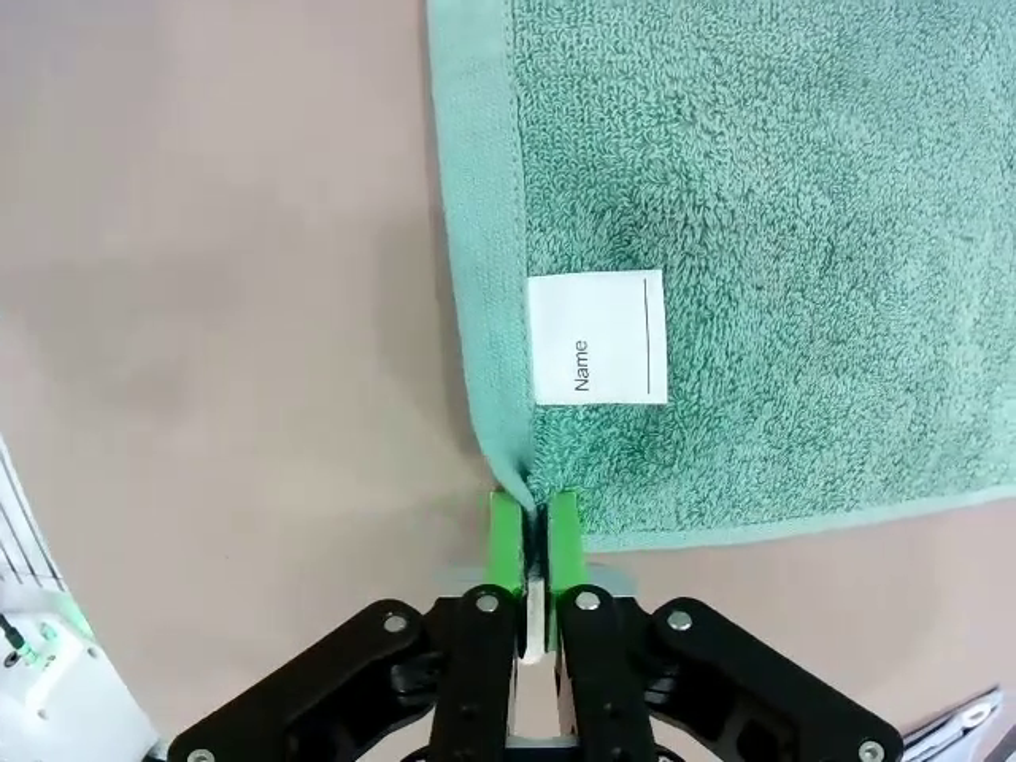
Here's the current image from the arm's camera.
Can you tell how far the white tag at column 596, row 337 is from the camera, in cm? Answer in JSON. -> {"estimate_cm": 13.6}
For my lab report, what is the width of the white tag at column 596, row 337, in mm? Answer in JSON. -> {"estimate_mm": 33}
